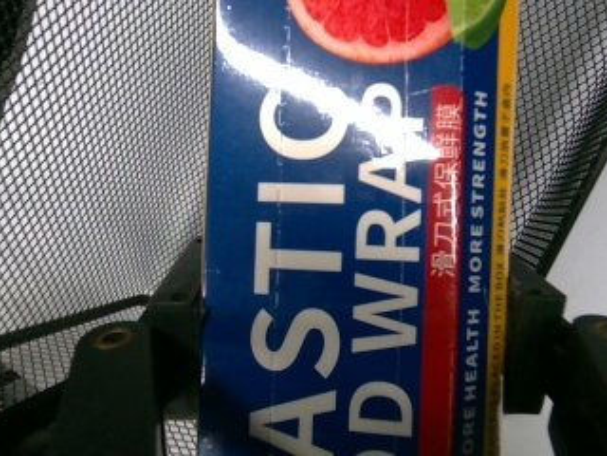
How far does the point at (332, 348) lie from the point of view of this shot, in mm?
~71 mm
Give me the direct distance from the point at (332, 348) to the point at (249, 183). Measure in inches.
~1.3 in
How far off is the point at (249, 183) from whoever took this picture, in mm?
~72 mm
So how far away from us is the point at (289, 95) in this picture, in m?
~0.071 m
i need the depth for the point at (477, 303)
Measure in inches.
~2.8 in
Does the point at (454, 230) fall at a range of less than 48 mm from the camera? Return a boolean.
false
